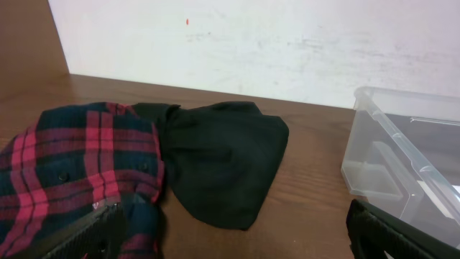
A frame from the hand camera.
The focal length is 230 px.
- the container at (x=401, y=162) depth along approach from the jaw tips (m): 0.12
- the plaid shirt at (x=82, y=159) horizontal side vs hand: left
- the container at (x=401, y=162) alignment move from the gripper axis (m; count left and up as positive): -0.17, -0.06
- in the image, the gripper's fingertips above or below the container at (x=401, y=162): below
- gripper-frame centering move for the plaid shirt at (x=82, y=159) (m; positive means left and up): 0.16, -0.06
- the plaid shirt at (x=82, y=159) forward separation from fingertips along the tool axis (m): 0.13
